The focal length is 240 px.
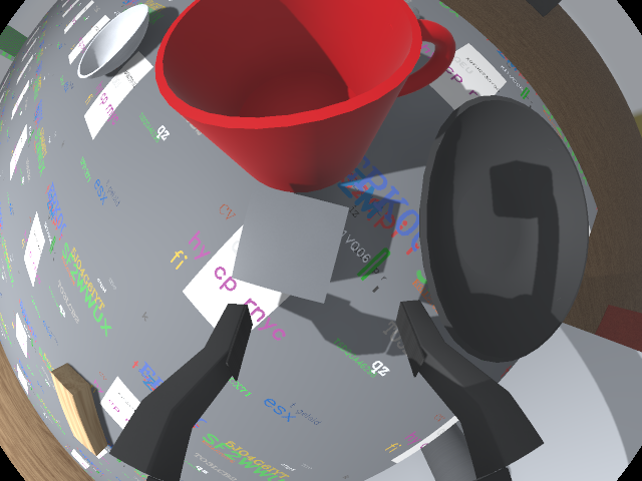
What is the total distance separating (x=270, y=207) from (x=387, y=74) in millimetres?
73

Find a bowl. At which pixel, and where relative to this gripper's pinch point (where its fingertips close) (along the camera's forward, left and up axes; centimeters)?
(502,228), offset (2.2, -12.0, 4.2)

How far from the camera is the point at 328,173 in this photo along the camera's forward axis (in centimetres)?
10.0

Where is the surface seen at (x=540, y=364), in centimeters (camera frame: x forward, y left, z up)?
(29.2, -45.4, -25.7)

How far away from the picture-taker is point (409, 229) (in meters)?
0.130

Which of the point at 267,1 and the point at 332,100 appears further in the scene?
the point at 332,100

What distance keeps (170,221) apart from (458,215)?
179mm

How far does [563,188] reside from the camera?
0.328ft

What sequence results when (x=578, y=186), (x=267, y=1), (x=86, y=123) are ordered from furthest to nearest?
(x=86, y=123) > (x=578, y=186) > (x=267, y=1)

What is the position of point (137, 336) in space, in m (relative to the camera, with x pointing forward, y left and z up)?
(0.131, 0.138, -0.072)

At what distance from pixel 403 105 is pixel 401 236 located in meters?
0.085

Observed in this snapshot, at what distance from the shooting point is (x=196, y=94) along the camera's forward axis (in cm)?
7.3

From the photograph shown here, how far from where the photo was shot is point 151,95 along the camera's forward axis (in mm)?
127

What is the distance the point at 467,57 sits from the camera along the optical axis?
127 mm

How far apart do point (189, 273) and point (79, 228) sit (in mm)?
131

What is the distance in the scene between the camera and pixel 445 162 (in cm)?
11.0

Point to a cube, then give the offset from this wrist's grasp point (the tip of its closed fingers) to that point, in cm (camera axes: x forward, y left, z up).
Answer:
(289, 243), offset (-1.4, 1.4, 3.3)

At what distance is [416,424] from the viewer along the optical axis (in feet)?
0.438

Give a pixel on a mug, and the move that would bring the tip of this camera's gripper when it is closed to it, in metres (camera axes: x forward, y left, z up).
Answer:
(296, 77), offset (0.019, 0.017, 0.136)
